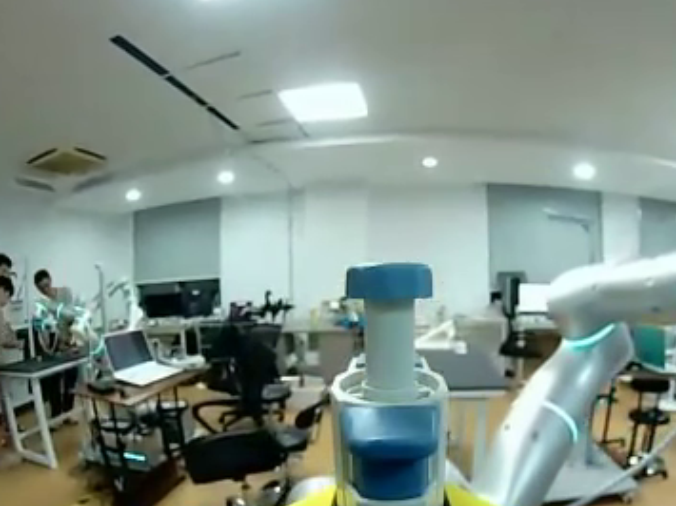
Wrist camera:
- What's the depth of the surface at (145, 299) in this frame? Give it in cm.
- 573.6 centimeters
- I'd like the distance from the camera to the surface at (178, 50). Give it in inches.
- 82.2 inches
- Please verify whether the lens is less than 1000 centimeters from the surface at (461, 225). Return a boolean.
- true
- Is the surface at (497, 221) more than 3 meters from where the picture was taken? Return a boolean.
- true
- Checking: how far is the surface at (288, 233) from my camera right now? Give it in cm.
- 542.1 centimeters
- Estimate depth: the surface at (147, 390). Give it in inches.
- 71.0 inches
